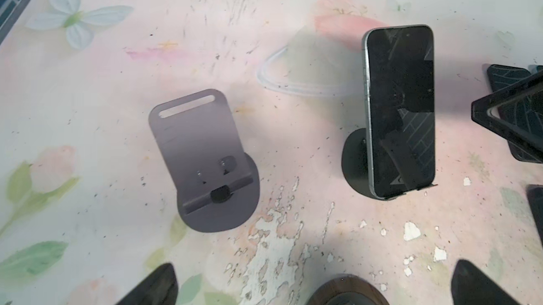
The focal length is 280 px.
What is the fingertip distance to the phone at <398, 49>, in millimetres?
202
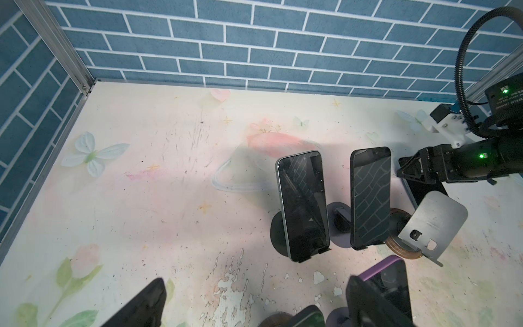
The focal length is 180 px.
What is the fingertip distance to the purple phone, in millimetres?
162
